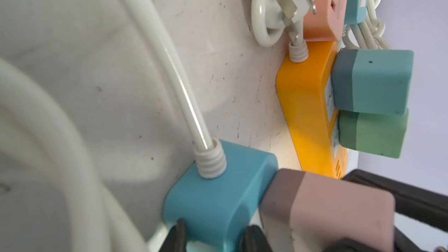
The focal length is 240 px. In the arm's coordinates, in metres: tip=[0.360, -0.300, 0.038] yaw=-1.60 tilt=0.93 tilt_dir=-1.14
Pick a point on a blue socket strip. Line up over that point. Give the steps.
Blue socket strip: at (221, 199)
Going straight down, the gripper lands at: (218, 238)
Gap right in the picture ≈ 0.000 m
Gap up in the picture ≈ 0.016 m
Picture right, in the arm's axes = (cos(yaw), sin(yaw)) = (cos(-1.60), sin(-1.60)) = (-0.029, -1.000)
Picture up, in the arm's axes = (-sin(yaw), cos(yaw)) = (1.000, -0.029)
Move = gap right × picture right + gap up × picture up = 0.000 × (-0.029, -1.000) + 0.016 × (1.000, -0.029) = (0.016, 0.000) m
New position = tip + move = (0.360, -0.300) + (0.016, 0.000) = (0.376, -0.300) m
Length of the move = √(0.016² + 0.000²) = 0.016 m
Lined up before moving (within 0.02 m)? 0.016 < 0.02, so yes
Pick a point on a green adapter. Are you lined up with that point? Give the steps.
Green adapter: at (373, 133)
Going straight down, the gripper lands at: (218, 238)
Gap right in the picture ≈ 0.159 m
Gap up in the picture ≈ 0.017 m
Picture right, in the arm's axes = (cos(yaw), sin(yaw)) = (cos(-1.60), sin(-1.60)) = (-0.029, -1.000)
Picture up, in the arm's axes = (-sin(yaw), cos(yaw)) = (1.000, -0.029)
Move = gap right × picture right + gap up × picture up = 0.159 × (-0.029, -1.000) + 0.017 × (1.000, -0.029) = (0.012, -0.159) m
New position = tip + move = (0.360, -0.300) + (0.012, -0.159) = (0.372, -0.459) m
Length of the move = √(0.012² + (-0.159)²) = 0.159 m
Lined up (within 0.02 m)? 0.159 ≥ 0.02, so no
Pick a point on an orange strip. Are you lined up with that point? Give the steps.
Orange strip: at (306, 101)
Going straight down, the gripper lands at: (218, 238)
Gap right in the picture ≈ 0.105 m
Gap up in the picture ≈ 0.043 m
Picture right, in the arm's axes = (cos(yaw), sin(yaw)) = (cos(-1.60), sin(-1.60)) = (-0.029, -1.000)
Picture up, in the arm's axes = (-sin(yaw), cos(yaw)) = (1.000, -0.029)
Move = gap right × picture right + gap up × picture up = 0.105 × (-0.029, -1.000) + 0.043 × (1.000, -0.029) = (0.040, -0.106) m
New position = tip + move = (0.360, -0.300) + (0.040, -0.106) = (0.400, -0.406) m
Length of the move = √(0.040² + (-0.106)²) = 0.113 m
Lined up (within 0.02 m)? 0.113 ≥ 0.02, so no
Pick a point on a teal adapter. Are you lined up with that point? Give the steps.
Teal adapter: at (372, 81)
Going straight down, the gripper lands at: (218, 238)
Gap right in the picture ≈ 0.122 m
Gap up in the picture ≈ 0.057 m
Picture right, in the arm's axes = (cos(yaw), sin(yaw)) = (cos(-1.60), sin(-1.60)) = (-0.029, -1.000)
Picture up, in the arm's axes = (-sin(yaw), cos(yaw)) = (1.000, -0.029)
Move = gap right × picture right + gap up × picture up = 0.122 × (-0.029, -1.000) + 0.057 × (1.000, -0.029) = (0.053, -0.124) m
New position = tip + move = (0.360, -0.300) + (0.053, -0.124) = (0.413, -0.424) m
Length of the move = √(0.053² + (-0.124)²) = 0.135 m
Lined up (within 0.02 m)? 0.135 ≥ 0.02, so no
